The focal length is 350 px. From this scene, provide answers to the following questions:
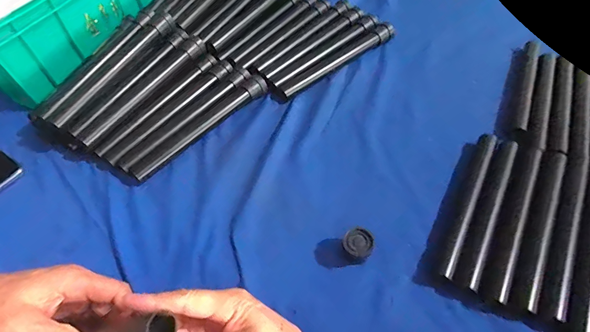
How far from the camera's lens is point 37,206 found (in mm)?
463

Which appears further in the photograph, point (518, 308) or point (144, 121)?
point (144, 121)

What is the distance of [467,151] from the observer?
47.2cm

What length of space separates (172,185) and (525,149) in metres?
0.47

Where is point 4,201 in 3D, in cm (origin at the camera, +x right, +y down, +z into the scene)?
(-39.9, 4.9, 47.6)

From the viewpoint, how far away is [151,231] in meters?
0.43

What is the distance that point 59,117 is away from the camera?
484mm

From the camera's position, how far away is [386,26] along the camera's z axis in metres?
0.62

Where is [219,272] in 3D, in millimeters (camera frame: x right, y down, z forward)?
(-86, 122, 396)

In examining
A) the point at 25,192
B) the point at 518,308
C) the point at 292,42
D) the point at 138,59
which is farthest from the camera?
the point at 292,42

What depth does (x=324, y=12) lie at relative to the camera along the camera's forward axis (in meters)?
0.67

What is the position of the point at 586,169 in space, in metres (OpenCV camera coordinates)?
(0.360, 0.005, 0.427)

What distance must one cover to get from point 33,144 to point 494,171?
2.210 ft

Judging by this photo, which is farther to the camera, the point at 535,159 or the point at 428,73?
the point at 428,73

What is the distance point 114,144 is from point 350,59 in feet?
1.32

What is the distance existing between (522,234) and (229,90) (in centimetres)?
44.4

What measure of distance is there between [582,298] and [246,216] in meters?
0.37

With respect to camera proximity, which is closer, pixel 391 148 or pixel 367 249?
pixel 367 249

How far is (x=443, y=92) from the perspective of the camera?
558mm

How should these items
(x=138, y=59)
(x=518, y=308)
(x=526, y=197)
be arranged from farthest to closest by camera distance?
(x=138, y=59) → (x=526, y=197) → (x=518, y=308)

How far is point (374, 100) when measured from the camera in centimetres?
55.6

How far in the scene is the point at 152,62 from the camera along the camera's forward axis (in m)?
0.56

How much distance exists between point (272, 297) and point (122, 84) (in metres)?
0.39
